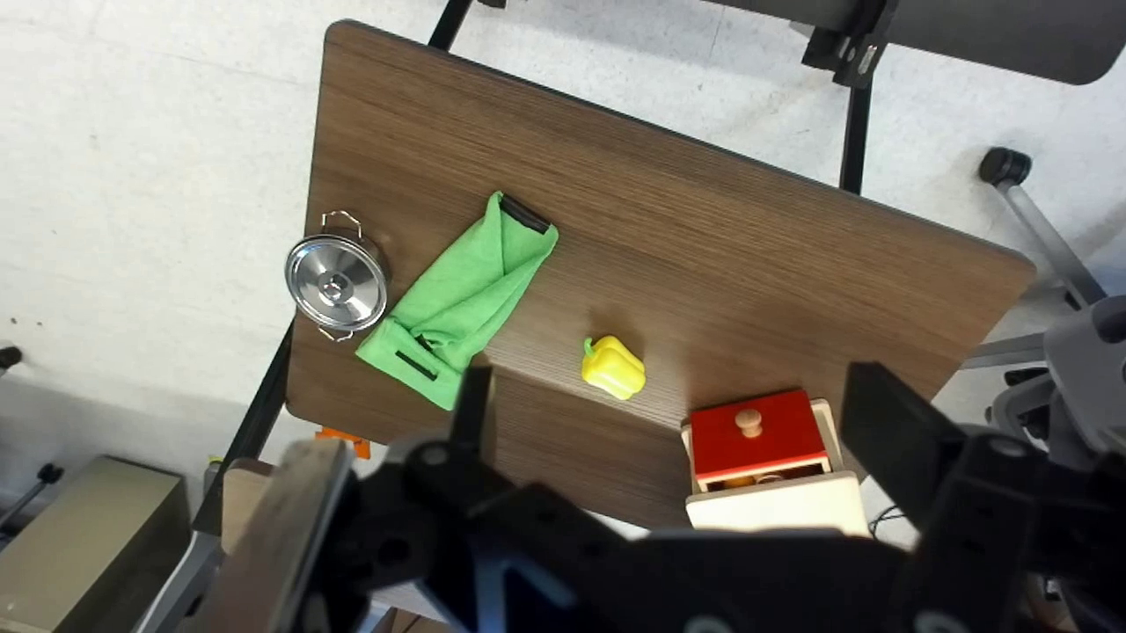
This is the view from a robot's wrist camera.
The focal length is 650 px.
width of the lidded metal pot in scene: 9.9 centimetres
the yellow pepper width, estimated: 4.9 centimetres
breadth of the green towel: 9.0 centimetres
the yellow pepper max extent: 6.9 centimetres
the red drawer distance to camera: 61.9 centimetres
